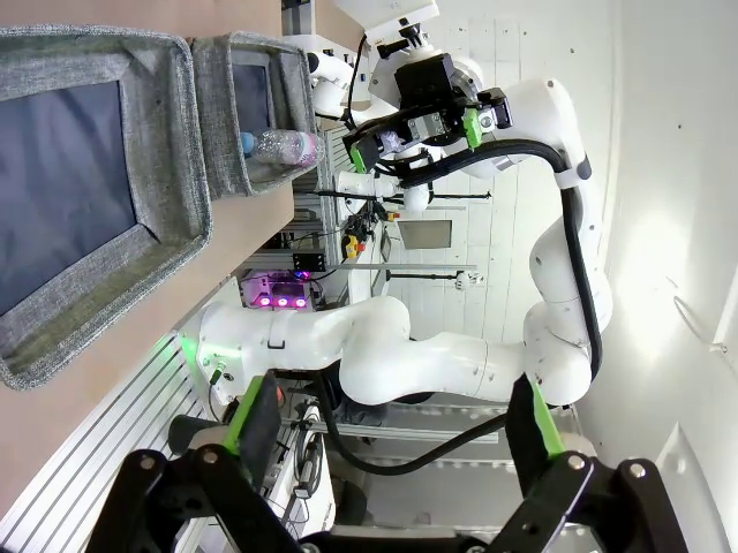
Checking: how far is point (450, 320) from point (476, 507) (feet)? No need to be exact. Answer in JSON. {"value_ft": 5}
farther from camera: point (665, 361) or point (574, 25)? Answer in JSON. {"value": "point (574, 25)"}
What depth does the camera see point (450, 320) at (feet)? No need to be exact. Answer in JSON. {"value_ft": 11}
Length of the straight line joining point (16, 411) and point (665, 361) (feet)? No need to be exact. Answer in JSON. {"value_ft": 9}
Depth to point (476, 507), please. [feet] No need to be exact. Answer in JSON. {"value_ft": 8}
